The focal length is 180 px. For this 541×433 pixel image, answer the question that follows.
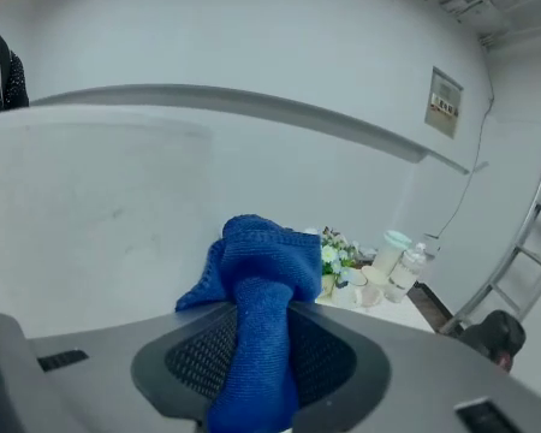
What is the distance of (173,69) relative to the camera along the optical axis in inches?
42.56

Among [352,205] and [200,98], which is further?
[352,205]

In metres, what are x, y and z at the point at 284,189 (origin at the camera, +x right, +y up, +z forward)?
(0.123, 0.239, 1.590)

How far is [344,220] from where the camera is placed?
1700mm

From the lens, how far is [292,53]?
1060mm

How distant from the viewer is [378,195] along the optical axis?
1.60 meters

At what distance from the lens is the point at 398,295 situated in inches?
19.22

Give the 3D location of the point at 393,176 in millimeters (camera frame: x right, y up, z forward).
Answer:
(1171, 379, 1529)

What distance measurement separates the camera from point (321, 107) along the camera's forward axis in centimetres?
120.9

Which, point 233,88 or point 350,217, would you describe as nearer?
point 233,88

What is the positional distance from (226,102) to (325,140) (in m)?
0.87

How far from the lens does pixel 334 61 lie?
1.07 metres

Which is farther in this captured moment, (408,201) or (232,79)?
(408,201)

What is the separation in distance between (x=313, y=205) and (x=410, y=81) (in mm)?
1390

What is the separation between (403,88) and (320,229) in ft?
4.75

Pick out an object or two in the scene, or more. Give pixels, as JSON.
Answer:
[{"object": "cloth", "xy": [261, 273]}]

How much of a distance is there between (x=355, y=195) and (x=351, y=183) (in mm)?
123

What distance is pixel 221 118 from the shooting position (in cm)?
136.2
